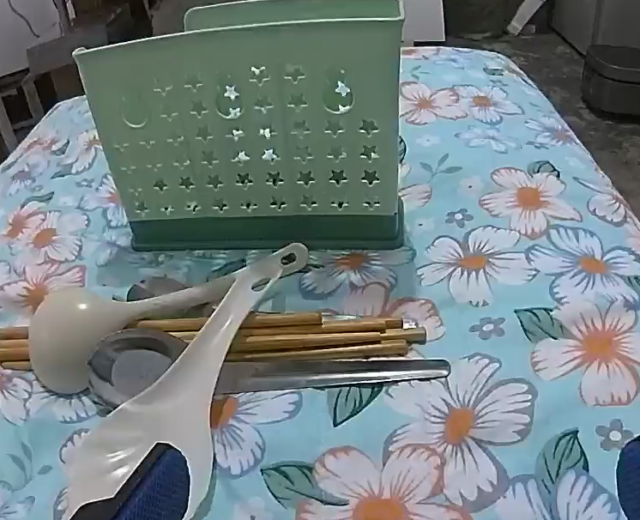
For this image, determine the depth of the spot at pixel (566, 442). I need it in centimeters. 21 cm
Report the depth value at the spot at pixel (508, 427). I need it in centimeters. 22 cm
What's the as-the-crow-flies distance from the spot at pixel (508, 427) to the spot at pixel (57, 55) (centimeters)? 170 cm
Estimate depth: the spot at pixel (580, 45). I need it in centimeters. 188 cm
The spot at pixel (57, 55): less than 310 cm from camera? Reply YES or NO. YES
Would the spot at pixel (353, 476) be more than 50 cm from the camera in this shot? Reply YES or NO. NO
